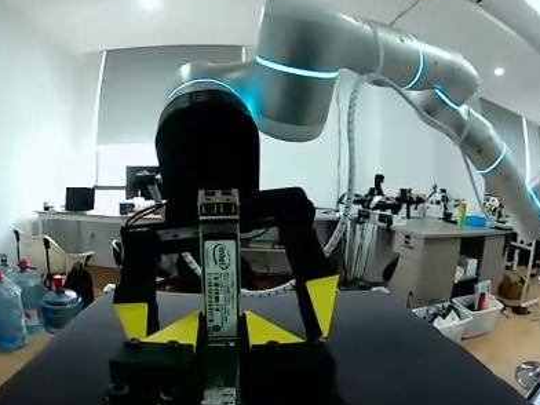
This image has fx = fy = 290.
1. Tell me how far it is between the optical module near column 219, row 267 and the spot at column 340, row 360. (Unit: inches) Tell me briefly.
It's about 15.3 inches.
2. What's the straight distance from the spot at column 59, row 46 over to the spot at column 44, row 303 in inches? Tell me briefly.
I get 102.7 inches.
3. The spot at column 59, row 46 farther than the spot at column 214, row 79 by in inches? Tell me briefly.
My estimate is 70.2 inches.
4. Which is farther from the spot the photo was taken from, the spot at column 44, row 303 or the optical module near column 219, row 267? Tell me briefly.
The spot at column 44, row 303 is further.
